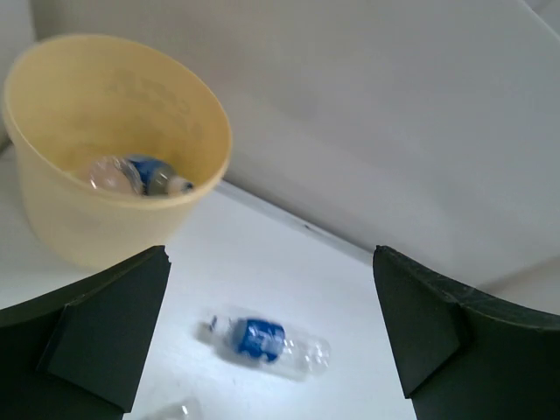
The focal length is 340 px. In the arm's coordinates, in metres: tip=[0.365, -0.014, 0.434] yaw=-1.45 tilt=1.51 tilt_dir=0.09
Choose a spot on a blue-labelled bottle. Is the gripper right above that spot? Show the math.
Blue-labelled bottle: pixel (143, 173)
Where the gripper would land: (107, 386)
Gap right in the picture ≈ -0.042 m, ignoring height (the point only appears right of the landing spot because of the viewpoint)
Gap up in the picture ≈ 0.235 m
Picture right, in the arm's axes = (cos(yaw), sin(yaw)) = (cos(-1.45), sin(-1.45)) = (0.121, -0.993)
Picture up, in the arm's axes = (-sin(yaw), cos(yaw)) = (0.993, 0.121)
Move = gap right × picture right + gap up × picture up = -0.042 × (0.121, -0.993) + 0.235 × (0.993, 0.121) = (0.228, 0.070) m
Target = tip + move = (0.365, -0.014) + (0.228, 0.070) = (0.593, 0.056) m
Length of the move = √(0.228² + 0.070²) = 0.239 m
Lined up (within 0.02 m)? 0.239 ≥ 0.02, so no
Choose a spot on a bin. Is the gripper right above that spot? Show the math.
Bin: pixel (79, 227)
Where the gripper would land: (107, 386)
Gap right in the picture ≈ -0.091 m
Gap up in the picture ≈ 0.143 m
Picture right, in the arm's axes = (cos(yaw), sin(yaw)) = (cos(-1.45), sin(-1.45)) = (0.121, -0.993)
Picture up, in the arm's axes = (-sin(yaw), cos(yaw)) = (0.993, 0.121)
Move = gap right × picture right + gap up × picture up = -0.091 × (0.121, -0.993) + 0.143 × (0.993, 0.121) = (0.131, 0.108) m
Target = tip + move = (0.365, -0.014) + (0.131, 0.108) = (0.496, 0.094) m
Length of the move = √(0.131² + 0.108²) = 0.170 m
Lined up (within 0.02 m)? 0.170 ≥ 0.02, so no
